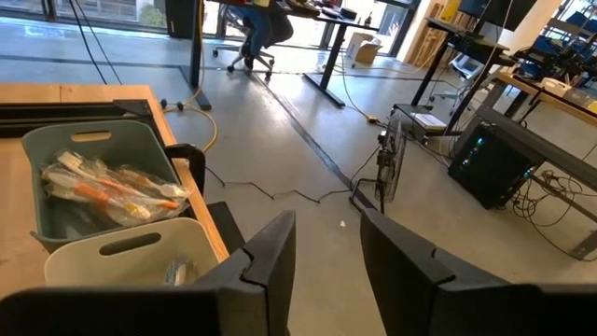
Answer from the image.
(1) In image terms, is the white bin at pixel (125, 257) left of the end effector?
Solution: Yep
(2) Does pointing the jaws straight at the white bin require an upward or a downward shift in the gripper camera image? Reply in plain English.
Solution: From the wrist cam's viewpoint, getting the tool on the white bin means going down.
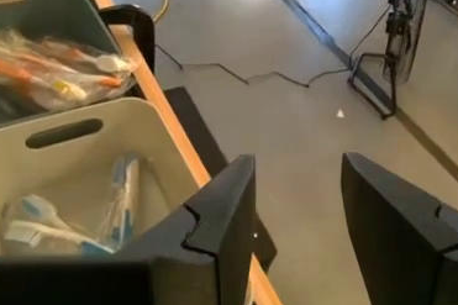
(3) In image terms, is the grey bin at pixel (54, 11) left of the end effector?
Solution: Yep
